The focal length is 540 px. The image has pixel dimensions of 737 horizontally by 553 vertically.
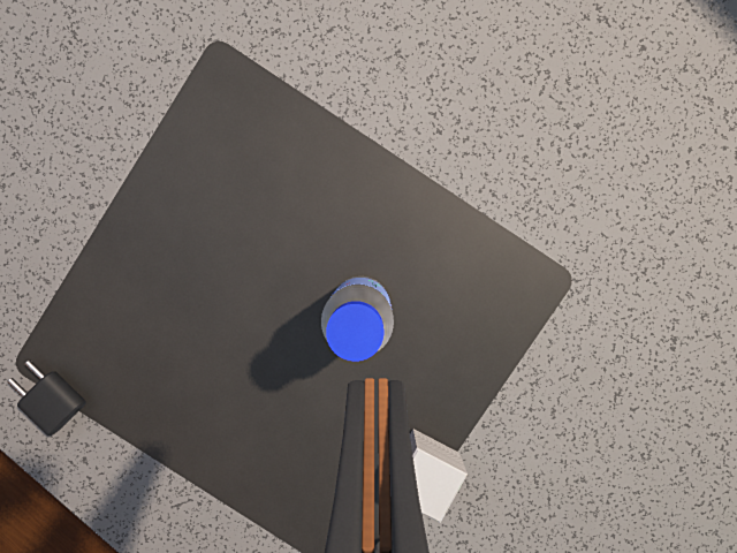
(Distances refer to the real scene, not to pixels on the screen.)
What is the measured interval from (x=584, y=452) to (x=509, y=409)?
65mm

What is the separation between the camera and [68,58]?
386 millimetres

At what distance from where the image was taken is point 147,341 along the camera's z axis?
399mm

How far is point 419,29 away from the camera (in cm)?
38.1

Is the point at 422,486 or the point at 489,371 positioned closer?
the point at 422,486

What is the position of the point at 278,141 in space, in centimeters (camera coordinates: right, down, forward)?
(-6.5, -9.8, 38.8)

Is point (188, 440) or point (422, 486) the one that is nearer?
point (422, 486)

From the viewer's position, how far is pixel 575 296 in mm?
393

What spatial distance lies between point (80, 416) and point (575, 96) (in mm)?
435

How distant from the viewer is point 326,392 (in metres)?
0.400

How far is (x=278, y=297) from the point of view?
0.396 metres

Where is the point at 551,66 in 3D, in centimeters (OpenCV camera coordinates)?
(13.0, -15.0, 38.2)

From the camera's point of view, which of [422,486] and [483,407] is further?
[483,407]

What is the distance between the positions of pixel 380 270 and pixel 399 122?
4.22 inches

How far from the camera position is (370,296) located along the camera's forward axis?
0.993 feet

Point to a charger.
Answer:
(48, 400)

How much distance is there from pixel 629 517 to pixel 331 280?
0.942 ft

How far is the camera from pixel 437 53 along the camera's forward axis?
0.382m

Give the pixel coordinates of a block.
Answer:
[435,474]

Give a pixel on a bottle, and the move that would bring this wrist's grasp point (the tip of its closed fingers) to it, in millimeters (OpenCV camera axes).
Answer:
[357, 318], offset (-8, -7, 146)
